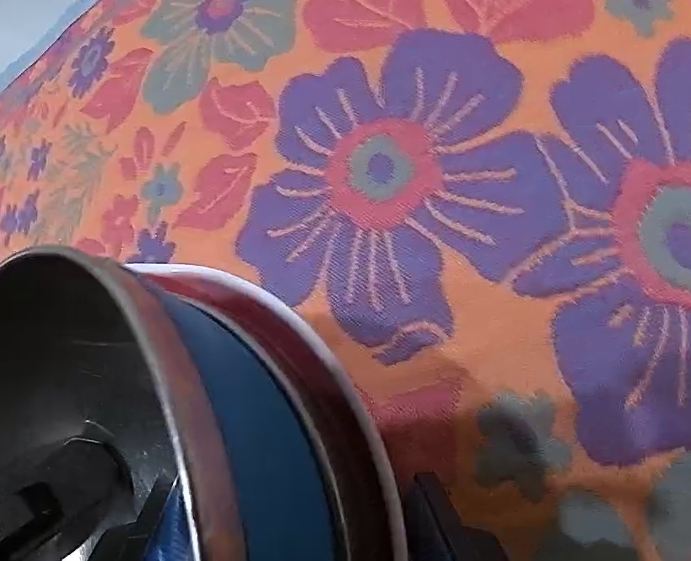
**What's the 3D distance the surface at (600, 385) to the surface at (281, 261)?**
about 110 millimetres

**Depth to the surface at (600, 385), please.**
about 121 millimetres

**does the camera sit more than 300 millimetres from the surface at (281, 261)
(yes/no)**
no

